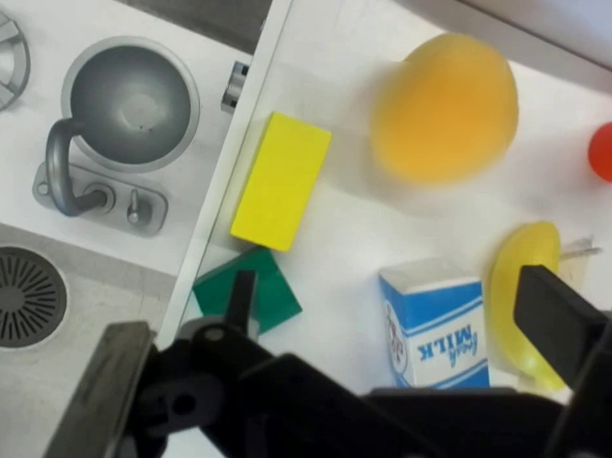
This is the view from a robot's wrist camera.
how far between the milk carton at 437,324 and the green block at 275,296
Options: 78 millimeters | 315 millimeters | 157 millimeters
78 millimeters

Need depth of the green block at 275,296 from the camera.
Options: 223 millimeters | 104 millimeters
223 millimeters

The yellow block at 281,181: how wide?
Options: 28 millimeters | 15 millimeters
28 millimeters

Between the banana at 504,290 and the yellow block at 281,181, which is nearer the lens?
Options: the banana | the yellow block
the yellow block

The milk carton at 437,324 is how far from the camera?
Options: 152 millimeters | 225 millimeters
225 millimeters

